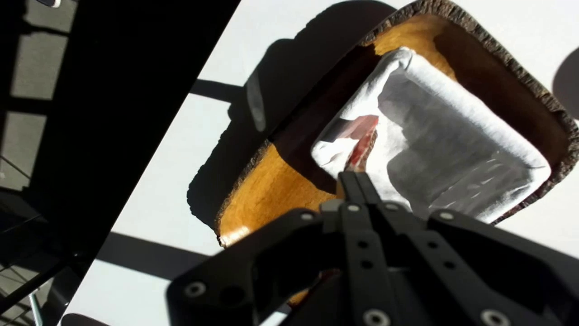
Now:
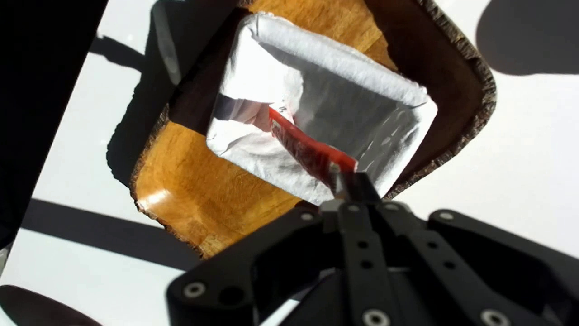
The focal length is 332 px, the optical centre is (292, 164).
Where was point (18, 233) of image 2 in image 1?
[92, 264]
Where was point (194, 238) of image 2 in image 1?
hidden
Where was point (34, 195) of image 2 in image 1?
[113, 230]
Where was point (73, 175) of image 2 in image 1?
[153, 211]
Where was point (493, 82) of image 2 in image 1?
[578, 132]
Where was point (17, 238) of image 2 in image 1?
[90, 269]
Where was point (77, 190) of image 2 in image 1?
[155, 225]
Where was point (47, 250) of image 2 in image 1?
[117, 281]
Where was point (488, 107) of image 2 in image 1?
[575, 154]
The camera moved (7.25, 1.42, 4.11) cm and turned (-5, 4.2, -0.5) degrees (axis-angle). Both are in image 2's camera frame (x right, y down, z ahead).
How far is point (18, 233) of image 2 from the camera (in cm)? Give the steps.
Same point in image 1: (92, 264)
Lens distortion: small
Corrected for the turn = (92, 264) rotated by (5, -4.2, 0.5) degrees = (62, 235)
Parallax in x = 62 - 18 = 44 px
Pixels from centre = 62 - 292 = -230 px
Depth = (focal length · move right - pixels from centre · move ahead) / parallax = (332 · 7.25 - (-230) · 4.11) / 44 = (2407 - (-945.3)) / 44 = 3352.3 / 44 = 76.2 cm
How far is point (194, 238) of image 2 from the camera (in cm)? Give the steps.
Same point in image 1: hidden, so can't triangulate
Estimated depth ≈ 52.0 cm
